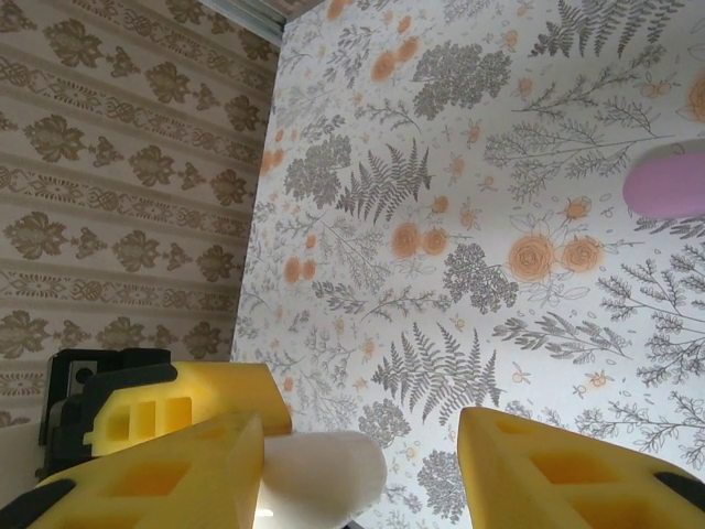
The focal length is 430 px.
Could you check which is nearer to the camera, the surface at [144, 303] or the surface at [444, 63]?
=> surface at [444, 63]
Could you tell me how far apart the surface at [444, 63] and the surface at [562, 345] really are? (Unit: centimeters) Just the number.
=> 32.7
What's the depth to the surface at [456, 52]? (Unit: centimeters) Just the number.
=> 46.8
Give me the range from the camera to the surface at [562, 345]. (Unit: centimeters) Just the number.
=> 34.6
